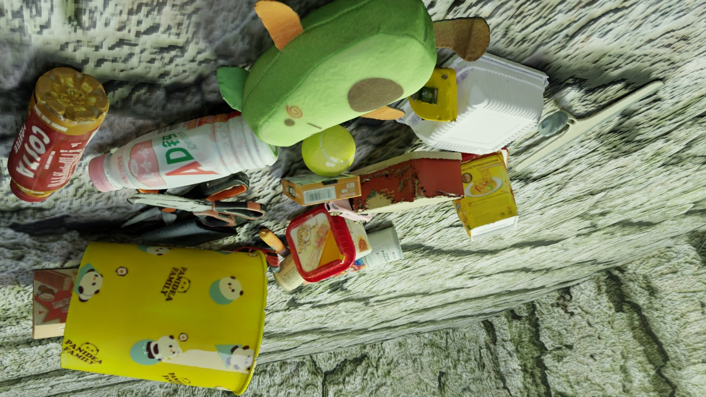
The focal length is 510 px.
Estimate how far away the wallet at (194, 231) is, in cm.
79.4
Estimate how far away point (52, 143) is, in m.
0.453
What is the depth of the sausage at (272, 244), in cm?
94.0
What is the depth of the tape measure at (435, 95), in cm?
56.0
